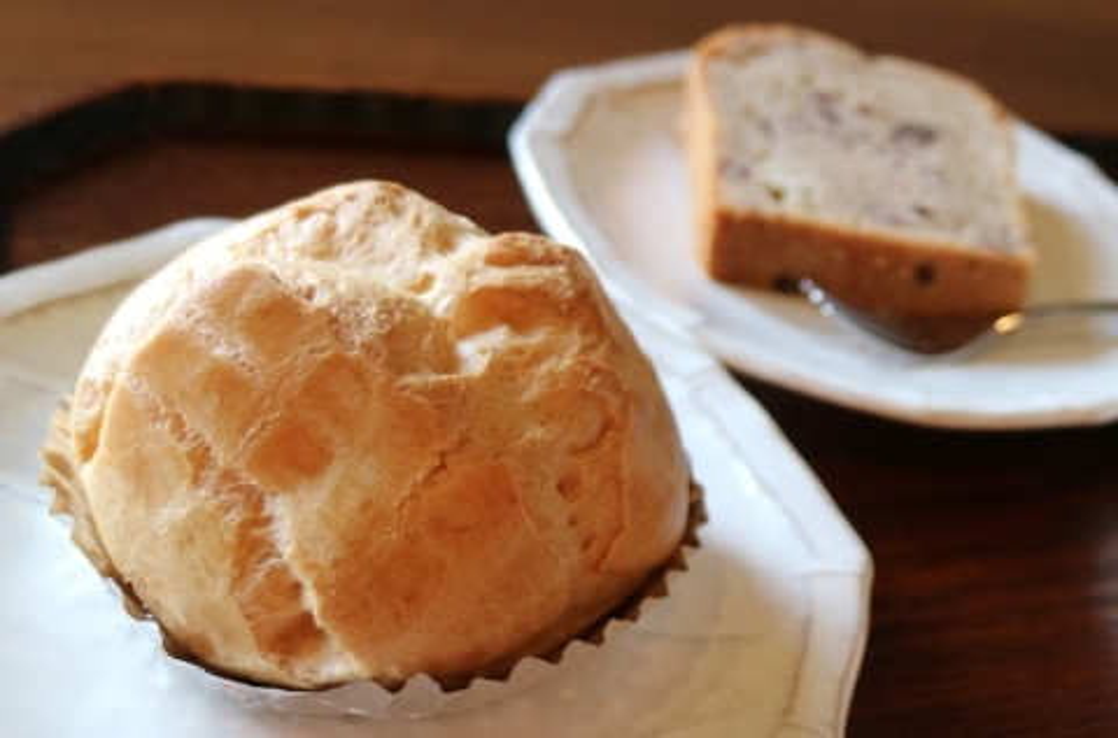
<question>Is the point at (390, 522) more distant from the camera than 0.4 meters? Yes or no?</question>
<answer>No.</answer>
<question>Which one is more distant from the lens: the point at (432, 492) or the slice of nut bread at (853, 175)?</question>
<answer>The slice of nut bread at (853, 175).</answer>
<question>Which one is deeper in the image, the point at (1025, 601) or the point at (287, 580)?</question>
<answer>The point at (1025, 601).</answer>
<question>Work out how far the golden brown crust at (376, 443) is from the camera's viewpoint. Answer in m. Round it.</question>
<answer>0.21 meters.</answer>
